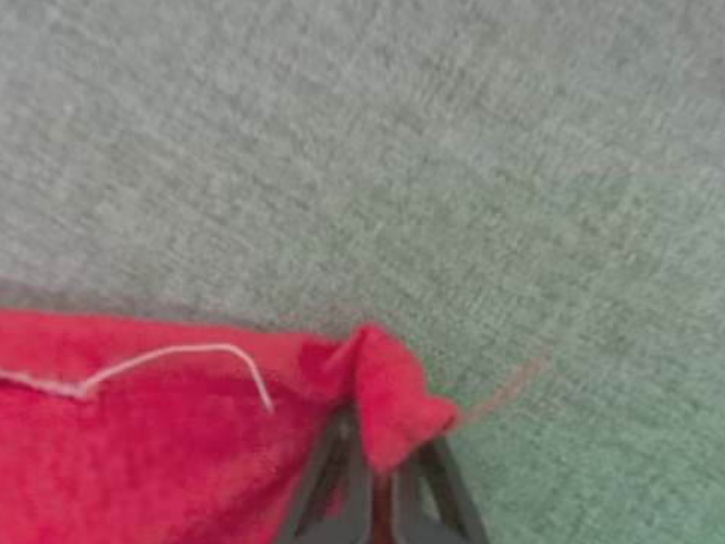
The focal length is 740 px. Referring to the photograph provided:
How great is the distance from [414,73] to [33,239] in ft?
0.20

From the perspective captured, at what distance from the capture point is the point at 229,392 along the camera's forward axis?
9.7cm

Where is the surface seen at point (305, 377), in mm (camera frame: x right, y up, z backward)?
(-8, -14, -98)

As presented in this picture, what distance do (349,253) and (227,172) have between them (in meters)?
0.02

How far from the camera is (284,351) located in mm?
101

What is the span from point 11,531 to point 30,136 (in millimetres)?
55

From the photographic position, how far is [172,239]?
0.11 m

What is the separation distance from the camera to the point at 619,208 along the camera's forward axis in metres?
0.11

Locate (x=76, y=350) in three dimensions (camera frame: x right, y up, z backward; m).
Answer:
(-0.037, -0.010, -0.096)

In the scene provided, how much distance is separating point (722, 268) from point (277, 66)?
7.1 cm

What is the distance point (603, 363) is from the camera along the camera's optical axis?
0.346 ft

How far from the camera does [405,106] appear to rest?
0.351 feet

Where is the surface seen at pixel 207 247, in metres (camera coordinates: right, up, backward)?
(-0.023, 0.003, -0.107)

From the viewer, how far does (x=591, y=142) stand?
10.7 cm

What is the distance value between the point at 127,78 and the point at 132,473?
0.06 meters

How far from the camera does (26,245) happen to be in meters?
0.11

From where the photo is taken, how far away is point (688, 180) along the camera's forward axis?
106 millimetres

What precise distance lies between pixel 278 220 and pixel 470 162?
29 millimetres
